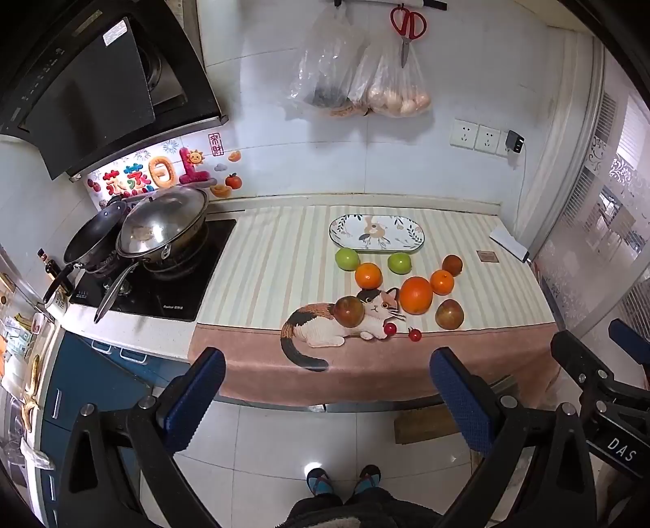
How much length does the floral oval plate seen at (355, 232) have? Around 283 mm
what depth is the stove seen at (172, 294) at Around 605 mm
